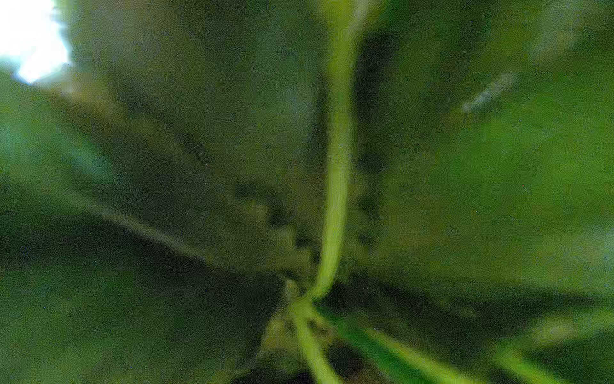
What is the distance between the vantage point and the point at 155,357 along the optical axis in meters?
0.072

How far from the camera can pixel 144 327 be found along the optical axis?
11.0 cm

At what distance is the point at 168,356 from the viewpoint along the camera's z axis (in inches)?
2.90

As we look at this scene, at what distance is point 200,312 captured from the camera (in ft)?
0.395

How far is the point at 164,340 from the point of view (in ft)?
0.250
